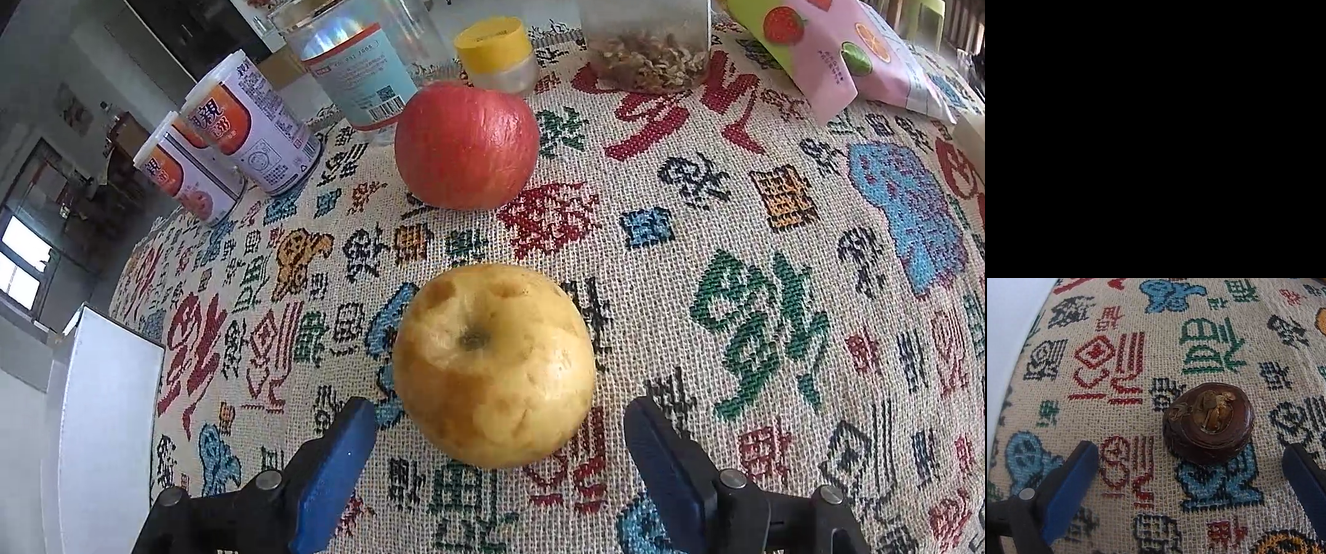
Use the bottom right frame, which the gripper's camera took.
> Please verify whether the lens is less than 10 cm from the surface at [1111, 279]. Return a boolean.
false
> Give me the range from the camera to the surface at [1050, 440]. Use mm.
131 mm
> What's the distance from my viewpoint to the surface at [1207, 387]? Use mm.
110 mm
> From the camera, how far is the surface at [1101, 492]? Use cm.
11.4 cm
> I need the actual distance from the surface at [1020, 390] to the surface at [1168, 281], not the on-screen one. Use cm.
16.5 cm
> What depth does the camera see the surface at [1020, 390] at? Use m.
0.152 m
